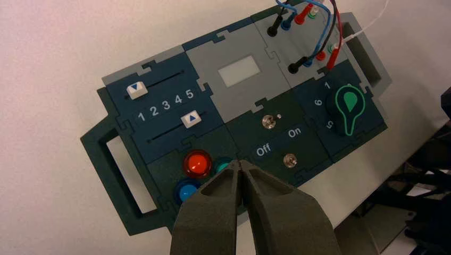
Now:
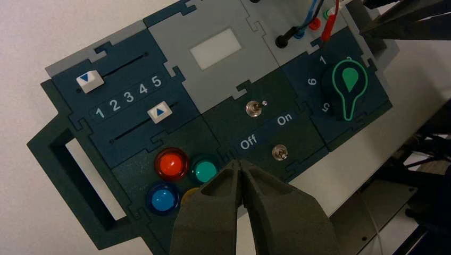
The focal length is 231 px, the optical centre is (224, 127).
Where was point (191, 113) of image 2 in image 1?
[216, 122]
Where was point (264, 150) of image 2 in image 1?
[276, 157]
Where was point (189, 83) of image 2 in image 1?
[216, 97]
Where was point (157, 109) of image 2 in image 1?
[190, 115]
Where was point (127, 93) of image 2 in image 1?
[165, 102]
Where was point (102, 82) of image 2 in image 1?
[146, 91]
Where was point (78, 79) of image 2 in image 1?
[129, 88]
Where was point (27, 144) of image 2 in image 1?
[81, 138]
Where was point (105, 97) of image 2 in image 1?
[146, 104]
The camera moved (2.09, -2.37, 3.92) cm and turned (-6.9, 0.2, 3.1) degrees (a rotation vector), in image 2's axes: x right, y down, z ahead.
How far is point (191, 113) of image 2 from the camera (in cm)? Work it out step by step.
Match in image 1: (216, 122)
Lens distortion: small
Without the rotation = (216, 122) rotated by (6.9, -0.2, -3.1) degrees = (214, 94)
Parallax in x = 214 - 191 = 23 px
Pixels from centre = 214 - 224 = -10 px
Depth = (focal length · move right - pixels from centre · move ahead) / parallax = (231 · 2.09 - (-10) · 3.92) / 23 = (482.79 - (-39.2)) / 23 = 521.99 / 23 = 22.7 cm
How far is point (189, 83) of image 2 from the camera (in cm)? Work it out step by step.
Match in image 1: (216, 97)
Lens distortion: small
Without the rotation = (216, 97) rotated by (6.9, -0.2, -3.1) degrees = (213, 69)
Parallax in x = 213 - 189 = 24 px
Pixels from centre = 213 - 224 = -11 px
Depth = (focal length · move right - pixels from centre · move ahead) / parallax = (231 · 2.09 - (-11) · 3.92) / 24 = (482.79 - (-43.12)) / 24 = 525.91 / 24 = 21.9 cm
